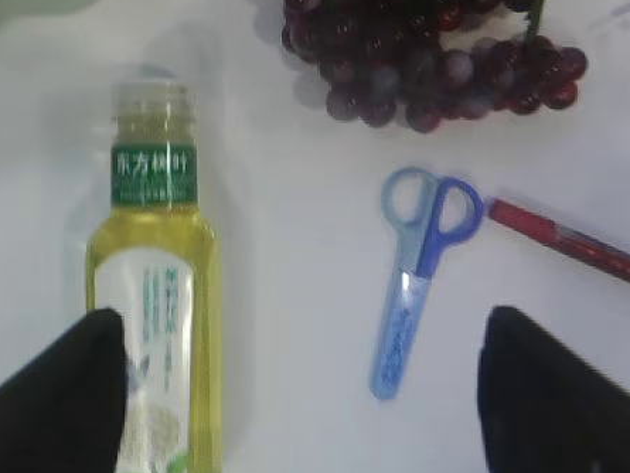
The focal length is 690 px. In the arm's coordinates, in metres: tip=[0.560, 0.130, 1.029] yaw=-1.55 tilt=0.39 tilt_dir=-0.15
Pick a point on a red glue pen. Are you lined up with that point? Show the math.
Red glue pen: at (555, 237)
Spot straight below the gripper: (264, 236)
Error right in the picture ≈ 0.154 m
Error up in the picture ≈ 0.001 m
Picture right, in the arm's axes = (cos(yaw), sin(yaw)) = (cos(-1.55), sin(-1.55)) = (0.021, -1.000)
Picture up, in the arm's axes = (-sin(yaw), cos(yaw)) = (1.000, 0.021)
Move = error right × picture right + error up × picture up = 0.154 × (0.021, -1.000) + 0.001 × (1.000, 0.021) = (0.004, -0.154) m
New position = tip + move = (0.560, 0.130) + (0.004, -0.154) = (0.564, -0.024) m
Distance to move = √(0.004² + (-0.154)²) = 0.154 m
Lined up (within 0.02 m)? 0.154 ≥ 0.02, so no
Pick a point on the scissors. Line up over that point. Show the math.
Scissors: at (424, 241)
Spot straight below the gripper: (264, 236)
Error right in the picture ≈ 0.085 m
Error up in the picture ≈ -0.002 m
Picture right, in the arm's axes = (cos(yaw), sin(yaw)) = (cos(-1.55), sin(-1.55)) = (0.021, -1.000)
Picture up, in the arm's axes = (-sin(yaw), cos(yaw)) = (1.000, 0.021)
Move = error right × picture right + error up × picture up = 0.085 × (0.021, -1.000) + (-0.002) × (1.000, 0.021) = (0.000, -0.085) m
New position = tip + move = (0.560, 0.130) + (0.000, -0.085) = (0.560, 0.045) m
Distance to move = √(0.000² + (-0.085)²) = 0.085 m
Lined up before the move (within 0.02 m)? 0.085 ≥ 0.02, so no
